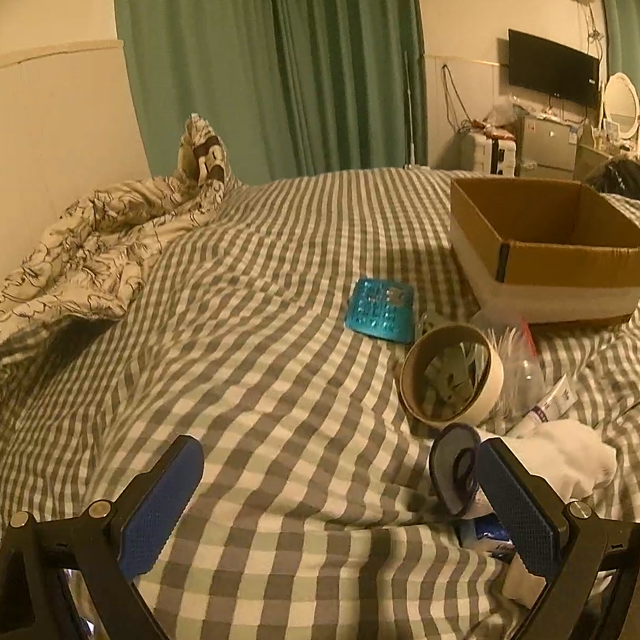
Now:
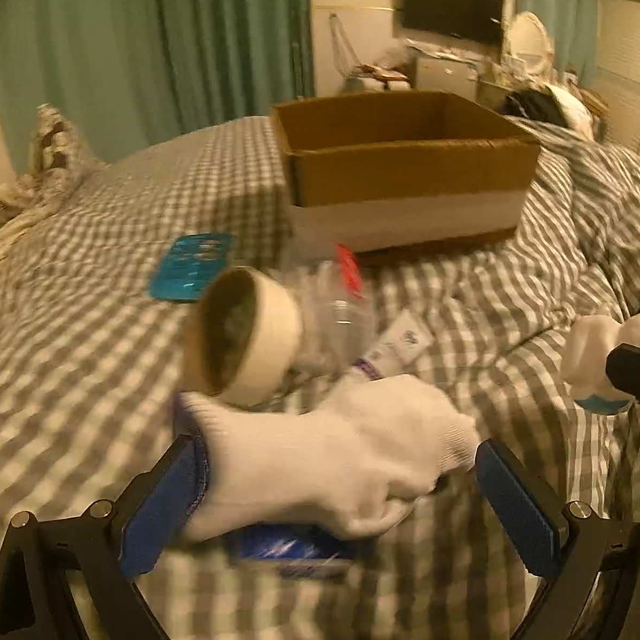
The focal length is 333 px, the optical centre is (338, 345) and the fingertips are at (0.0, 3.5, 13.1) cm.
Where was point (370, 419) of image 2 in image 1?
[563, 444]
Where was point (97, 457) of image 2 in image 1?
[368, 460]
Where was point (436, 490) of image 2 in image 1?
[590, 495]
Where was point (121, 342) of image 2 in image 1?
[353, 367]
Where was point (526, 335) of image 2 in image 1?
[636, 401]
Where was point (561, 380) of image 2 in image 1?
out of view
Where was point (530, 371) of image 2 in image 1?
[639, 426]
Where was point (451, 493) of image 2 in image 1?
[593, 500]
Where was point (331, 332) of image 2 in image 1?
[510, 383]
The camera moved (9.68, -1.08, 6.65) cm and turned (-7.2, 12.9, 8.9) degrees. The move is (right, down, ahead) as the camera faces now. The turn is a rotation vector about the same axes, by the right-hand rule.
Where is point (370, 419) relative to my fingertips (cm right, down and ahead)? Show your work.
Match in image 1: (563, 444)
Lens distortion: too large to triangulate
Depth by eye ≈ 13.1 cm
Right of the camera = (x - centre x) * depth / focal length = (370 - 338) * 13.1 / 333 = 1.3 cm
Down from the camera = (y - centre y) * depth / focal length = (419 - 345) * 13.1 / 333 = 2.9 cm
From the fingertips = (right, down, depth) - fingertips = (1.3, 2.9, 13.1) - (0.0, 3.5, 13.1) = (1.3, -0.6, 0.0) cm
Between the fingers? yes
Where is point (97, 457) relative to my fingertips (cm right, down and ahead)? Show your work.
Match in image 1: (368, 460)
Lens distortion: too large to triangulate
Depth by eye ≈ 12.0 cm
Right of the camera ≈ -11.4 cm
Down from the camera ≈ 5.3 cm
From the fingertips = (right, down, depth) - fingertips = (-11.4, 5.3, 12.0) - (0.0, 3.5, 13.1) = (-11.4, 1.8, -1.1) cm
Between the fingers? no
